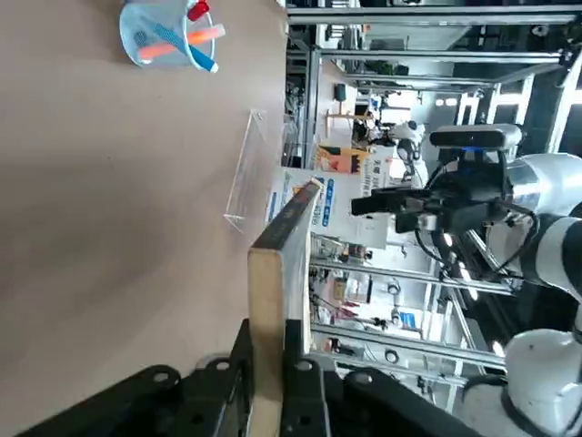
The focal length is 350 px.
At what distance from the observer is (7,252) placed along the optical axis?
0.362 m

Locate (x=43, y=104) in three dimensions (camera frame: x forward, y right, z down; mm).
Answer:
(380, -271, -130)

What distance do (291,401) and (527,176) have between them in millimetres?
475

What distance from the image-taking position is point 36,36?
36.6cm

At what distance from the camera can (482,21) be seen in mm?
1019

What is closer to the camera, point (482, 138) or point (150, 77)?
point (482, 138)

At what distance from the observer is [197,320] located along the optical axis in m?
0.810

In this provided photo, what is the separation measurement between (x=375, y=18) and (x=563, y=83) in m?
0.589

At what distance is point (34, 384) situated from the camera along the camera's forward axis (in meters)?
0.411

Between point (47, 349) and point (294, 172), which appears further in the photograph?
point (294, 172)

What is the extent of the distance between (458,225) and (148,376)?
405 mm

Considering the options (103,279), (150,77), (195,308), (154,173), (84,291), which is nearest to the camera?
(84,291)

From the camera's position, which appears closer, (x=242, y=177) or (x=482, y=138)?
(x=482, y=138)

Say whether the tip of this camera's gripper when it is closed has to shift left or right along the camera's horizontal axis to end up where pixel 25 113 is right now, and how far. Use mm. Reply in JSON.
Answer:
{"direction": "left", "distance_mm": 269}

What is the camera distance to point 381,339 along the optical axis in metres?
1.437

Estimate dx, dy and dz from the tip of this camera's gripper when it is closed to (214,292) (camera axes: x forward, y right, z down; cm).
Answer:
(72.6, -18.8, 12.2)

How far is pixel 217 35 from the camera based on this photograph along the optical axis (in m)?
0.518

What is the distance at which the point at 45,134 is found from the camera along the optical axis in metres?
0.388

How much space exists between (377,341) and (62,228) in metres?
1.284

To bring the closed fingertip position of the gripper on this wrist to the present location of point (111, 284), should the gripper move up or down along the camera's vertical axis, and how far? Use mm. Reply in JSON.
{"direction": "down", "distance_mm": 39}

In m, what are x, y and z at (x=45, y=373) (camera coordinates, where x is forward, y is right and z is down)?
(0.423, -0.300, 0.182)

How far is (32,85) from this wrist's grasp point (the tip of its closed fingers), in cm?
39.1

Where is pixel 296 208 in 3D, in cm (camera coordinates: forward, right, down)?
(17.4, 0.2, -0.8)

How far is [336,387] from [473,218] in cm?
39.0

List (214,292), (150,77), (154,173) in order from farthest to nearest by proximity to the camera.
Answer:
(214,292) > (154,173) > (150,77)

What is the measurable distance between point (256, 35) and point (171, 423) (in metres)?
1.031

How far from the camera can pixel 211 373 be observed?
0.105 meters
